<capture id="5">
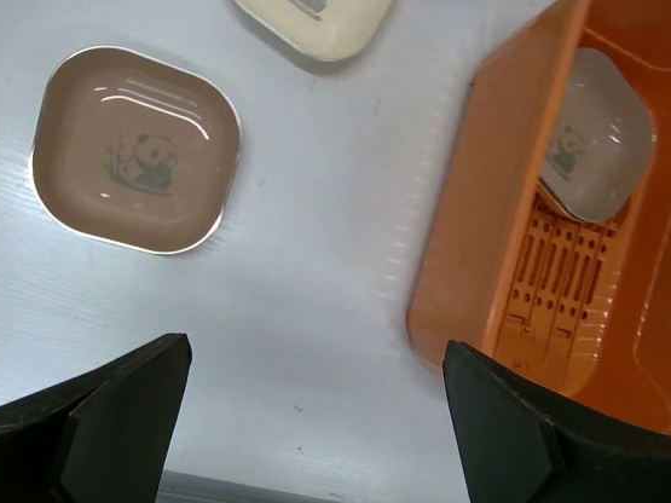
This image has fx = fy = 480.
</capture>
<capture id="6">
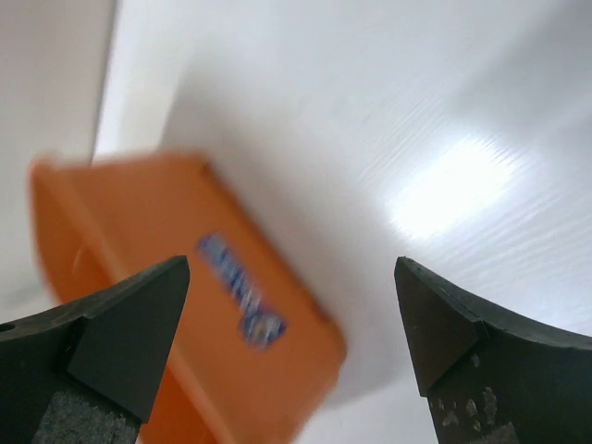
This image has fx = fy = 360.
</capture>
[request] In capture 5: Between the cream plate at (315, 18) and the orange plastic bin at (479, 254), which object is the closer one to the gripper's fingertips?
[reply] the orange plastic bin
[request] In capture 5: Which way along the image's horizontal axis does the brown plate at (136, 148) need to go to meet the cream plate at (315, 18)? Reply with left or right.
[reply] right
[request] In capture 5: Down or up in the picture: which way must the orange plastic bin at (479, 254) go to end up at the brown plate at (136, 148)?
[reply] up
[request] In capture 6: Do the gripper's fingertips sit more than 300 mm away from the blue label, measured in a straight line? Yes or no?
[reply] no
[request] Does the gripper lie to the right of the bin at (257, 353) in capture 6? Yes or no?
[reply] yes
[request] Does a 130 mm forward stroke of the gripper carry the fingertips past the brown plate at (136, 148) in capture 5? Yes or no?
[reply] no
